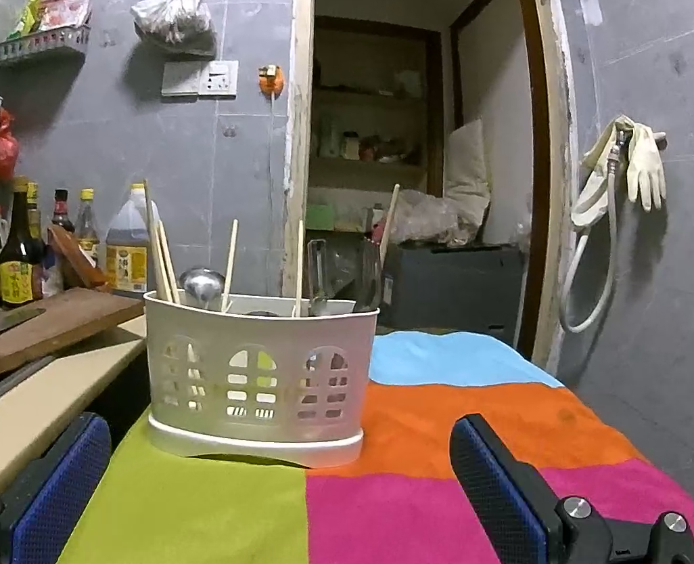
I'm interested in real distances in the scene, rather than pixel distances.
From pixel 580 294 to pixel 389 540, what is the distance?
999 mm

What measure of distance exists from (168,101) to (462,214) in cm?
106.0

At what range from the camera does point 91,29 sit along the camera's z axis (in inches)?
28.86

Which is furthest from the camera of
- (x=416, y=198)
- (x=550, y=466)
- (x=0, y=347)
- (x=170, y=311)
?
(x=416, y=198)

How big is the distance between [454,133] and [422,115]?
364 mm

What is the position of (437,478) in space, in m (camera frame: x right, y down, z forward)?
(0.077, 0.154, 0.303)

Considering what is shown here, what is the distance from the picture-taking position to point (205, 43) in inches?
30.03

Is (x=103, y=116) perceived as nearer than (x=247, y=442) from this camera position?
No

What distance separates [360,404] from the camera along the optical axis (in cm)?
33.0

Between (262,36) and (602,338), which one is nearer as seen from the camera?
(262,36)

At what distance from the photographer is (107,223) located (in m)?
0.813

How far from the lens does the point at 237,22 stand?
799 mm

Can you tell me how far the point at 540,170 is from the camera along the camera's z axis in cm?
107.6

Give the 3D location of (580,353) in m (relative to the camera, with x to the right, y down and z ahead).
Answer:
(0.671, 0.190, 1.033)

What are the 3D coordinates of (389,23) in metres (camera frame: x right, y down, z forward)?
(0.296, -1.432, 1.995)

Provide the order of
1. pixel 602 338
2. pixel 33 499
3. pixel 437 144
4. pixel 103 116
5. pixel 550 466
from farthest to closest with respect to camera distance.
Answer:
pixel 437 144, pixel 602 338, pixel 103 116, pixel 550 466, pixel 33 499

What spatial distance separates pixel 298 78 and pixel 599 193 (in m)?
0.759

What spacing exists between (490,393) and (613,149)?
2.424 feet

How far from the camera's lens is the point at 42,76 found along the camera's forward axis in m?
0.724

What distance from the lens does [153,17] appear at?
679 millimetres

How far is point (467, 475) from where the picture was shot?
9.8cm

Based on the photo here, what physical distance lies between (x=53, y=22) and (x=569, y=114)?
1313mm

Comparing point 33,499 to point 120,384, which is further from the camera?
point 120,384
